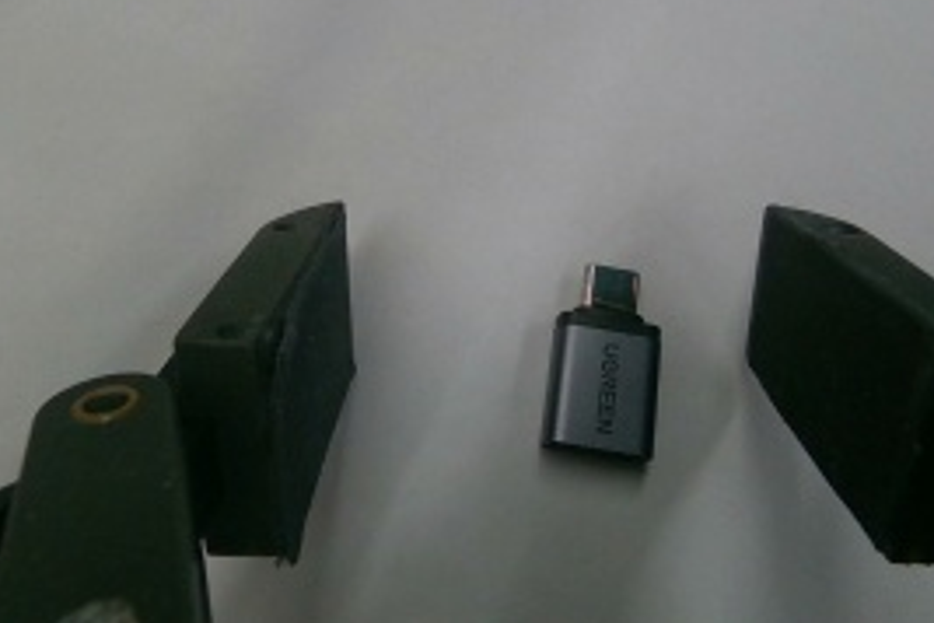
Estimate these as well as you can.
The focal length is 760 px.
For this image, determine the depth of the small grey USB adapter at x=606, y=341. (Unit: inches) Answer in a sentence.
The estimated depth of the small grey USB adapter at x=606, y=341 from the camera is 4.1 inches.

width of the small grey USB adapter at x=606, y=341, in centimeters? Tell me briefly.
The small grey USB adapter at x=606, y=341 measures 1.4 centimeters across.

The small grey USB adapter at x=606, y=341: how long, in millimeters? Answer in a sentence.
At full length, the small grey USB adapter at x=606, y=341 measures close to 26 millimeters.

